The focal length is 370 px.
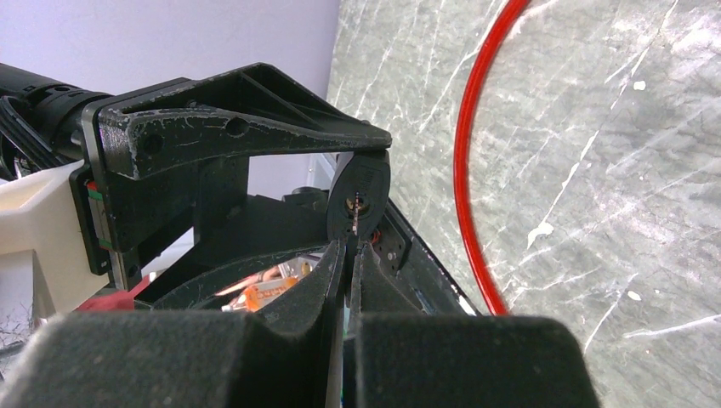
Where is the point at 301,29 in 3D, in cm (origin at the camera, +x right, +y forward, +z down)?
(-11.6, 64.5, -30.4)

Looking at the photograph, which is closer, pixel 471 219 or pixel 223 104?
pixel 223 104

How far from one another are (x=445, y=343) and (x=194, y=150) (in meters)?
0.13

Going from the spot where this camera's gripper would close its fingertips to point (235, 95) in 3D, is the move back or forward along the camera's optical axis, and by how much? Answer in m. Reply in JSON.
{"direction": "forward", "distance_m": 0.027}

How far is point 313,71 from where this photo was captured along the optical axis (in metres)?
0.70

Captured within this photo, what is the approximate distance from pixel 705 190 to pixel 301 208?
0.792 ft

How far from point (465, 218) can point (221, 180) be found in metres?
0.27

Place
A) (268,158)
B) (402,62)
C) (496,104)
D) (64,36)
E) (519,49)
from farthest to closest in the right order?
(268,158) → (64,36) → (402,62) → (496,104) → (519,49)

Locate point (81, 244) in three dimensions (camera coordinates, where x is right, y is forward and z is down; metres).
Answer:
(-0.111, 0.141, 0.016)

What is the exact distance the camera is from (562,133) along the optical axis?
291mm

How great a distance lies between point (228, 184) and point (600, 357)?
0.975ft

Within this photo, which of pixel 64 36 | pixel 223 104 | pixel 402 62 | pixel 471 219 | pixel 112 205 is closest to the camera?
pixel 112 205

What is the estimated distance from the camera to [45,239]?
12.5 cm

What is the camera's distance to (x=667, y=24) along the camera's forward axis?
223mm

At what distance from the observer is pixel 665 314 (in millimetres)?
239

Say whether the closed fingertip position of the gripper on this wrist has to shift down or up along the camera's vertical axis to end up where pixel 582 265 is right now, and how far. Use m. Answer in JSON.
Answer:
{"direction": "down", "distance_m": 0.031}

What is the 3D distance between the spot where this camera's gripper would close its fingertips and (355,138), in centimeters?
5.8

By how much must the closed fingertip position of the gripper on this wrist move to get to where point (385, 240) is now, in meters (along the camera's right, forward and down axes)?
(0.033, 0.391, 0.037)

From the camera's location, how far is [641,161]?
0.797ft

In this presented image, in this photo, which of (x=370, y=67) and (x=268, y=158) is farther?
(x=268, y=158)

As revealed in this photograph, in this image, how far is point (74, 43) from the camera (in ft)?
1.74

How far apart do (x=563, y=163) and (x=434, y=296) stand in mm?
236

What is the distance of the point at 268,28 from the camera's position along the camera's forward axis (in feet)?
2.05

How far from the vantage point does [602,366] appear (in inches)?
11.03

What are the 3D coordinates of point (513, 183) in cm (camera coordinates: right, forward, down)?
(13.5, 33.8, -1.8)

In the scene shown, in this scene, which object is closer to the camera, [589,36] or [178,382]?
[178,382]

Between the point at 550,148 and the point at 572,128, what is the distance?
0.02m
